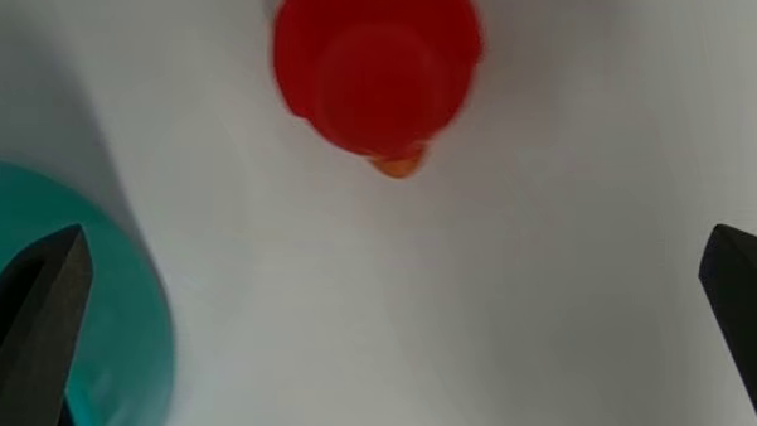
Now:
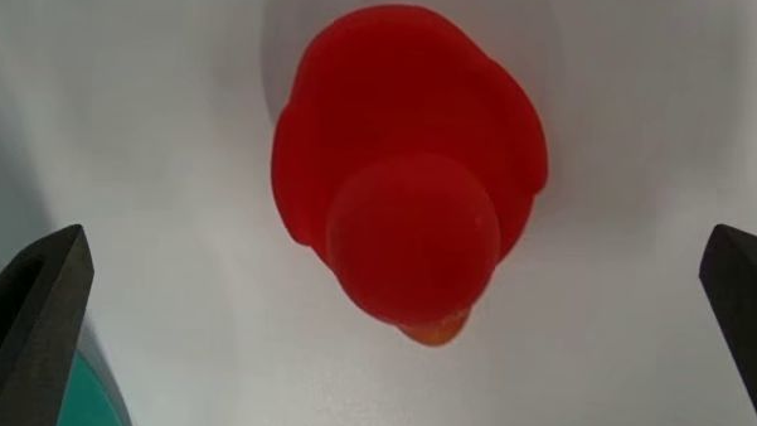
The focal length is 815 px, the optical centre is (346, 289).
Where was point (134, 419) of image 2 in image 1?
[168, 287]
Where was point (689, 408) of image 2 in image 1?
[616, 244]
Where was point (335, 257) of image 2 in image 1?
[322, 107]
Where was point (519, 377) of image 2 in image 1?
[478, 227]
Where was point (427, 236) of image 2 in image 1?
[389, 82]
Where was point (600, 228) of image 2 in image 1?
[533, 98]
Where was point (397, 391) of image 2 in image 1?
[381, 247]
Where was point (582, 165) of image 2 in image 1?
[515, 48]
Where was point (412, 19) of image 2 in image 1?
out of view
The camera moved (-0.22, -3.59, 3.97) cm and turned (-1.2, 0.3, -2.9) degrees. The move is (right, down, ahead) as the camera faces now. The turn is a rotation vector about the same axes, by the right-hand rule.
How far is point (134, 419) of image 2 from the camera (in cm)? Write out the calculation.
Same point in image 1: (168, 287)
Lens distortion: small
Without the rotation = (168, 287) rotated by (1.2, -0.3, 2.9) degrees = (164, 261)
Shift in y = 261 − 419 = -158 px
Pixels from centre = 261 − 289 = -28 px
Depth = (focal length × move down − pixels from centre × move ahead) / shift = (815 × (-3.59) − (-28) × 3.97) / (-158) = (-2925.85 − (-111.16)) / (-158) = -2814.69 / (-158) = 17.8 cm
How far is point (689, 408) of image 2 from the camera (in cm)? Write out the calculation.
Same point in image 1: (616, 244)
Lens distortion: small
Without the rotation = (616, 244) rotated by (1.2, -0.3, 2.9) degrees = (614, 241)
Shift in y = 241 − 408 = -167 px
Pixels from centre = 241 − 289 = -48 px
Depth = (focal length × move down − pixels from centre × move ahead) / shift = (815 × (-3.59) − (-48) × 3.97) / (-167) = (-2925.85 − (-190.56)) / (-167) = -2735.29 / (-167) = 16.4 cm
